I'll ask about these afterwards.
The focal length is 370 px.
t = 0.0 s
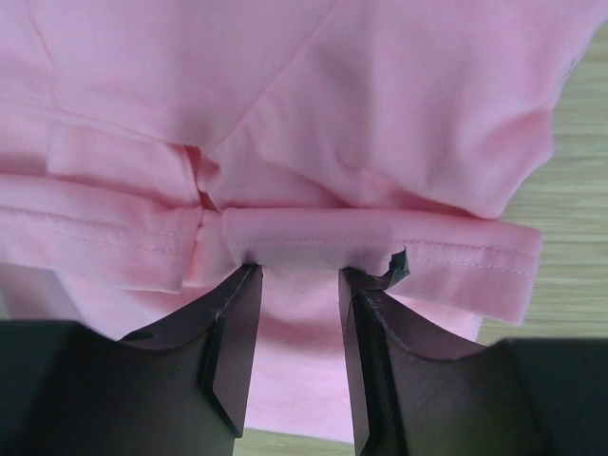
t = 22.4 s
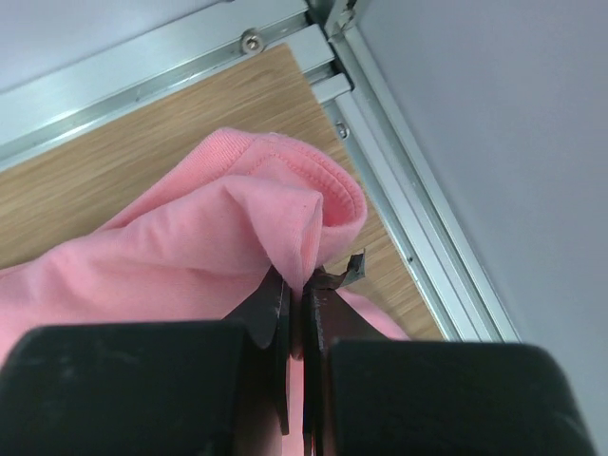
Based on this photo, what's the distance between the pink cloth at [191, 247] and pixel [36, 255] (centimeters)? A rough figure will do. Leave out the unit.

7

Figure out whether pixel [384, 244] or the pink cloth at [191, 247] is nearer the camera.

pink cloth at [191, 247]

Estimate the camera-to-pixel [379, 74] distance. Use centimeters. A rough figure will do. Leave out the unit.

20

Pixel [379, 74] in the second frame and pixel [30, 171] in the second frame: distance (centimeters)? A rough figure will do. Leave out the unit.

17

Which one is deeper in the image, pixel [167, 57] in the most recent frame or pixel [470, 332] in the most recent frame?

pixel [470, 332] in the most recent frame

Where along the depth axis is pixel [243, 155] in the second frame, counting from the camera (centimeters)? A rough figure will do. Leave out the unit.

14

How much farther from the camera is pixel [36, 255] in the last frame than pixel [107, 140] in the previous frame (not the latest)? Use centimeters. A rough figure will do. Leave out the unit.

2

